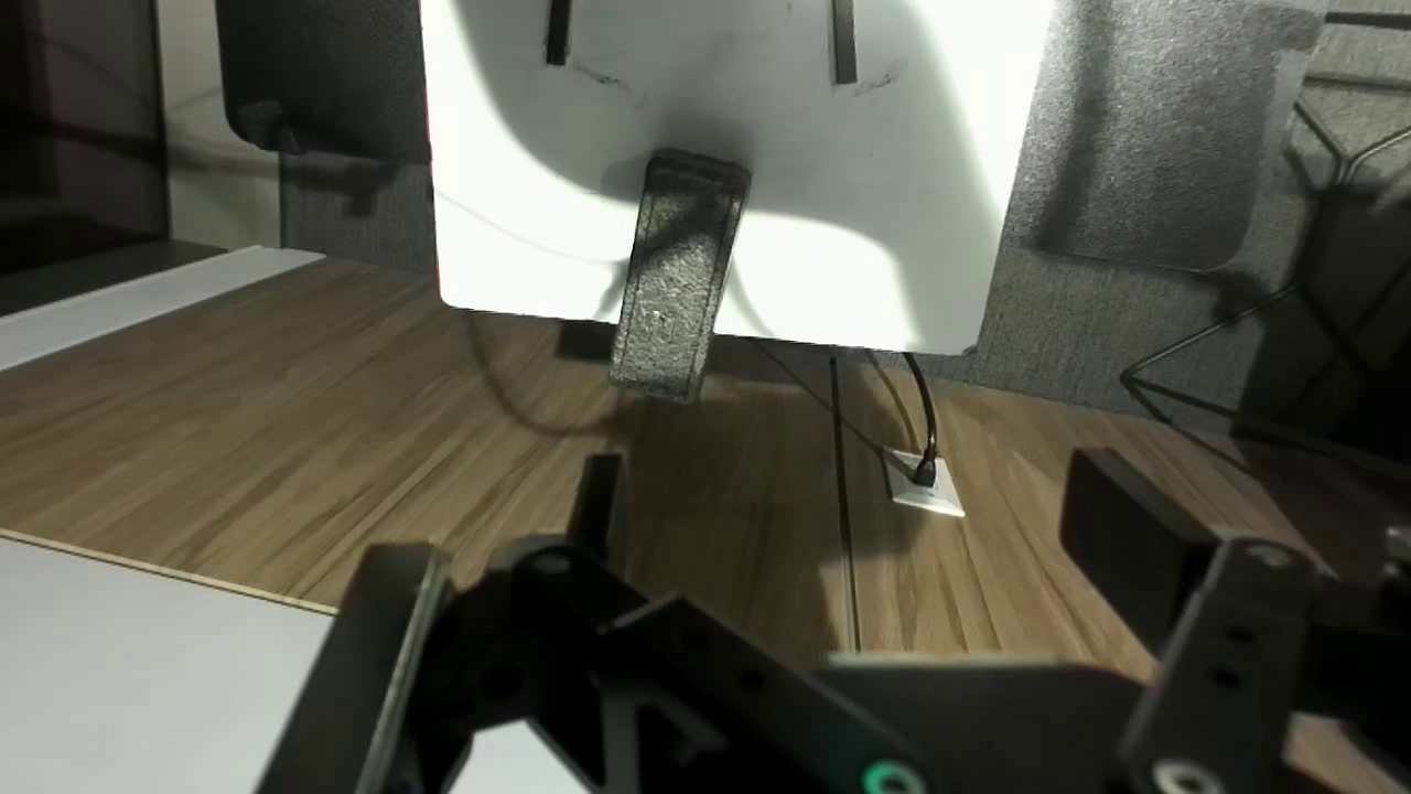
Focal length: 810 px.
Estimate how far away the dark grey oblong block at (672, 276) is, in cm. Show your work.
Real span ≈ 12.6 cm
Endpoints: (645, 393), (702, 156)
Span in the image = √((702 - 645)² + (393 - 156)²) = 244 px
Distance = focal length · real span / span in the image = 810 · 12.6 / 244 = 41.8 cm
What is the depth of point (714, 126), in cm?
40.3
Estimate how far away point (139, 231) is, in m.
1.48
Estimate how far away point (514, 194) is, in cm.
43.4
